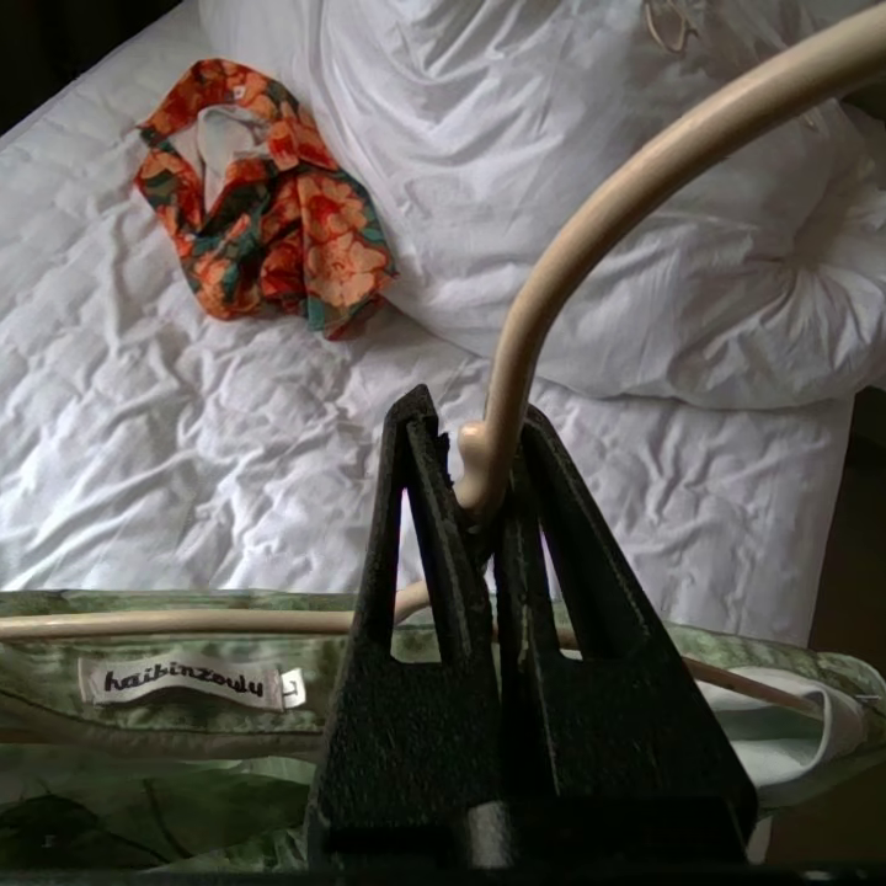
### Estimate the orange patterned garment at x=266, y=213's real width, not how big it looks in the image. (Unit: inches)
Probably around 9 inches.

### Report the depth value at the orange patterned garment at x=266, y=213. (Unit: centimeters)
About 91 centimeters.

